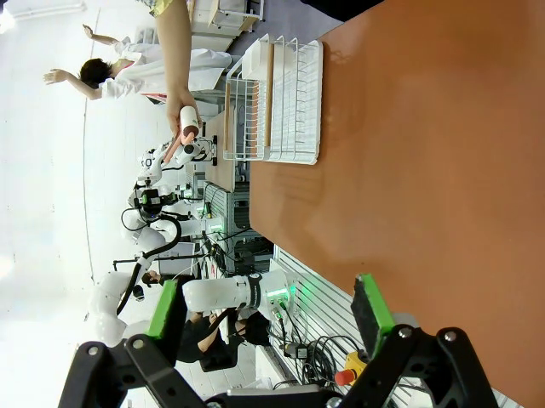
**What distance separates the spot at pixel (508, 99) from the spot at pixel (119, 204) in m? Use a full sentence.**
Measured in 3D, the distance from the spot at pixel (508, 99) to the spot at pixel (119, 204) is 3.88m.

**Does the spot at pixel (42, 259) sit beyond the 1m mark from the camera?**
yes

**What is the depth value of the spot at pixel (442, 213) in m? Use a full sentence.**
Seen from the camera, the spot at pixel (442, 213) lies at a depth of 0.41m.

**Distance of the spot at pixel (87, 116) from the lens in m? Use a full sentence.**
As far as I can tell, the spot at pixel (87, 116) is 3.17m from the camera.

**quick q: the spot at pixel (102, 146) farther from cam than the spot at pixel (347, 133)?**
yes

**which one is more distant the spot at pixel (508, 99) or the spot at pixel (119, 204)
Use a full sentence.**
Depth comparison of the spot at pixel (508, 99) and the spot at pixel (119, 204): the farther is the spot at pixel (119, 204).

